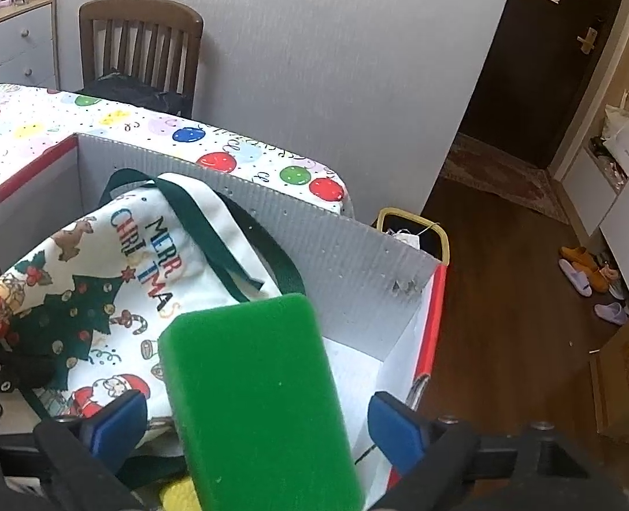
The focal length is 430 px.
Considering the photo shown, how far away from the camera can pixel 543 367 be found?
142.3 centimetres

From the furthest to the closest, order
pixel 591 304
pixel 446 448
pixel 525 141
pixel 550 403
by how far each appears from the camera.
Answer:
pixel 525 141
pixel 591 304
pixel 550 403
pixel 446 448

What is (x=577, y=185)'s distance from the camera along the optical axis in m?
2.406

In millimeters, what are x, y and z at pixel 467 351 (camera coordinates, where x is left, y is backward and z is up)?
(-532, -1385, -316)

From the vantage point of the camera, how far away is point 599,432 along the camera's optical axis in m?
1.261

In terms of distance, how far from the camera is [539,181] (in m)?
2.580

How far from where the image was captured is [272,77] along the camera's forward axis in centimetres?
116.5

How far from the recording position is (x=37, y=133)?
444 mm

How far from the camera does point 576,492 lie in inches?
2.20

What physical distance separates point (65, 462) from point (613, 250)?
2.515 metres

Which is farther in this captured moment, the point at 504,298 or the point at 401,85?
the point at 504,298

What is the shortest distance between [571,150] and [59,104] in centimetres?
293.4

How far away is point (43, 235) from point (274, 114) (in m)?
1.067

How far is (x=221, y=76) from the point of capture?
1.174 meters

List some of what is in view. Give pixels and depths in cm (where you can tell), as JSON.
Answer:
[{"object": "green sponge", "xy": [258, 400]}, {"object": "wooden chair", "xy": [142, 48], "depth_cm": 110.5}]

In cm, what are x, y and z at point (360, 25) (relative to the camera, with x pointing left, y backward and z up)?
(-13.7, -103.0, 61.3)

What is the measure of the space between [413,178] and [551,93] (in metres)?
1.875

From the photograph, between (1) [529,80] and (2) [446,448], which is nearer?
(2) [446,448]
